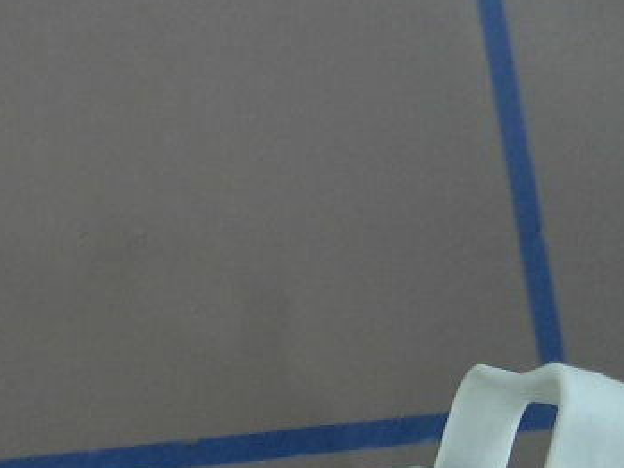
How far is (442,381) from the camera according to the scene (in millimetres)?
294

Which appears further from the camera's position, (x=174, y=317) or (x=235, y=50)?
(x=235, y=50)

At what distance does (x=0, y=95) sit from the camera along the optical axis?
0.971 ft

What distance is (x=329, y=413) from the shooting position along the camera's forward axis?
287mm

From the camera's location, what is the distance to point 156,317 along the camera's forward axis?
0.287 m

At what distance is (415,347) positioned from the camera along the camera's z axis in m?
0.295

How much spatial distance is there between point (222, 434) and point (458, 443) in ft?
0.298

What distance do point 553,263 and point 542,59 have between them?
0.077 meters

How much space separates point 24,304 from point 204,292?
0.063 meters

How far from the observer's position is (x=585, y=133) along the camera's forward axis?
0.318 metres

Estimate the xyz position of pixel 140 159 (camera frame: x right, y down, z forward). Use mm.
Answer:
(-62, -27, 297)

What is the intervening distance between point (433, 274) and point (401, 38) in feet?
0.293

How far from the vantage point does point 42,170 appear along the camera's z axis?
0.292 meters

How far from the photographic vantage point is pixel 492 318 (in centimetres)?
30.0

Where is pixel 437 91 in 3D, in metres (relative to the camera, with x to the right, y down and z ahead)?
(0.046, -0.052, 0.315)

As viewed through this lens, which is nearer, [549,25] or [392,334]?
[392,334]

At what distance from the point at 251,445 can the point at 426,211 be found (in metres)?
0.104

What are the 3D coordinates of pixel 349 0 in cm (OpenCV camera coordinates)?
(1.4, -8.7, 31.8)

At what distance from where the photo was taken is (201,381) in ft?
0.933

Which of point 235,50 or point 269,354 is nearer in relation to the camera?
point 269,354
